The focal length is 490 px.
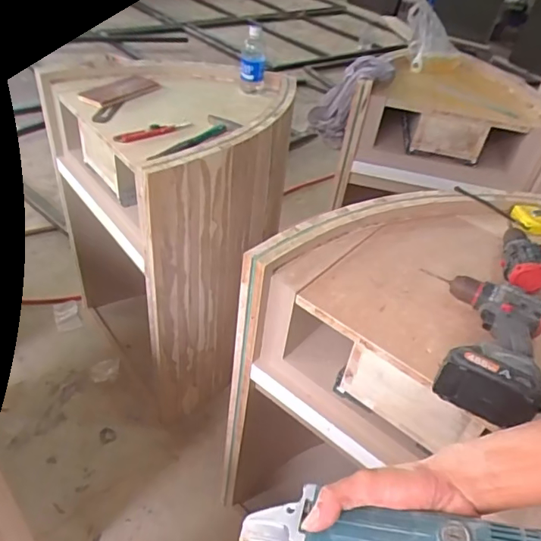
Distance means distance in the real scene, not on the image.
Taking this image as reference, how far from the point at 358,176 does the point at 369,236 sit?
3.118 feet

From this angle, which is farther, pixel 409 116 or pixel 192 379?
pixel 409 116

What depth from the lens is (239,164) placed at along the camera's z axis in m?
1.190

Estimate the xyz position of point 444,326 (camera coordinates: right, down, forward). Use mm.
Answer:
(268, 86, 756)

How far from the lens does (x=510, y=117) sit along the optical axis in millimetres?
1594

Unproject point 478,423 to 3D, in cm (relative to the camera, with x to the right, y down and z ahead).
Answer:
(27.4, 20.2, 64.5)

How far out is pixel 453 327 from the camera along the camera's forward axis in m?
0.755

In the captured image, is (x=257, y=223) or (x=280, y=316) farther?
(x=257, y=223)

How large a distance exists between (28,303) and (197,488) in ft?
3.683

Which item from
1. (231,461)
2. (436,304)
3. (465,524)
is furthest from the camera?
(231,461)

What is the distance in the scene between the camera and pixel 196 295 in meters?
1.291

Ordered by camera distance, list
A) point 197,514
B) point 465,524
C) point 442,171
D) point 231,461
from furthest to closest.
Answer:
point 442,171, point 197,514, point 231,461, point 465,524

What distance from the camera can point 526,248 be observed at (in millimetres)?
832

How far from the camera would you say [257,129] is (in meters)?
1.217

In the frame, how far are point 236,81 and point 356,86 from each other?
1.348 feet

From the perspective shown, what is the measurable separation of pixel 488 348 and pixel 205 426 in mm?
1177

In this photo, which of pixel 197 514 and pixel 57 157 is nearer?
pixel 197 514

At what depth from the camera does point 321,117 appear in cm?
175.3

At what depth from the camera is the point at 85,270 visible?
1.875m

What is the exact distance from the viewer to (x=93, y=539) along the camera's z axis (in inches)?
51.24

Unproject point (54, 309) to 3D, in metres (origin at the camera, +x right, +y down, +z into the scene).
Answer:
(-0.889, 0.161, 2.022)

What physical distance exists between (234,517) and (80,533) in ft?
1.342

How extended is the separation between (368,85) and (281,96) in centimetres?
34.1
